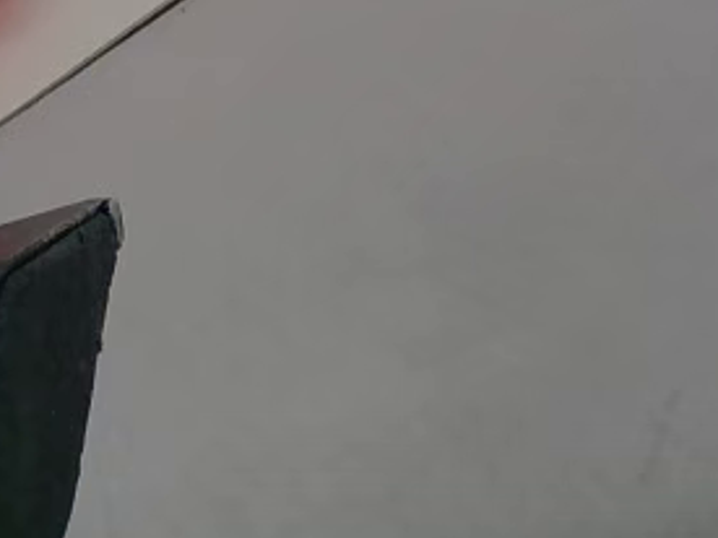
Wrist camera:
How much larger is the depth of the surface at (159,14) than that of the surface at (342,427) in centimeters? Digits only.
7.9
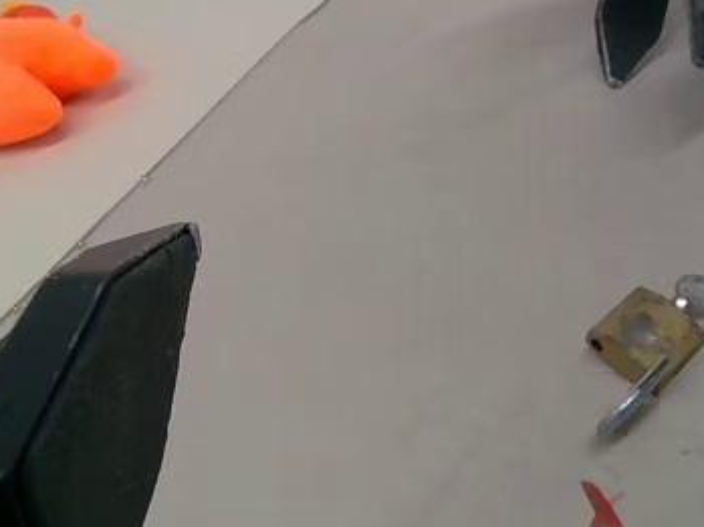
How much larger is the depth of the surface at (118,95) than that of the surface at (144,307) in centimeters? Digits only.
33.8
